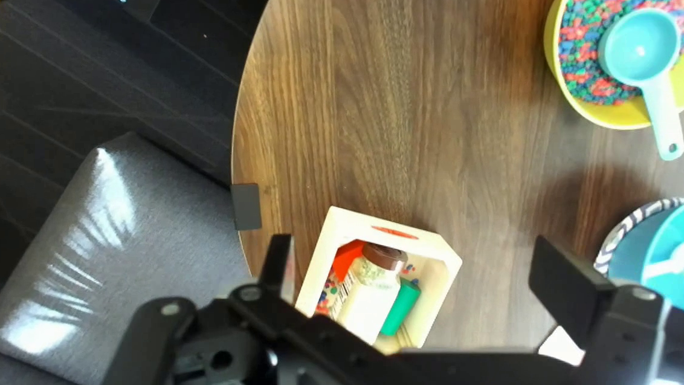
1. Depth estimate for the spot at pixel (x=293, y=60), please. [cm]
I'd estimate 41.4 cm.
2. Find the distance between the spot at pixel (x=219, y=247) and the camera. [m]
1.177 m or so.
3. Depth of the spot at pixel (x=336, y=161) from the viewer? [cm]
Around 45.3 cm.
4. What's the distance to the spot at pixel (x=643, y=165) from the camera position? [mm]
The depth is 507 mm.
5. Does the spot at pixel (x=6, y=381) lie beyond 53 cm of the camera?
yes
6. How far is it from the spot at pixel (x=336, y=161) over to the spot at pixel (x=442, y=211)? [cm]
About 13.3 cm.
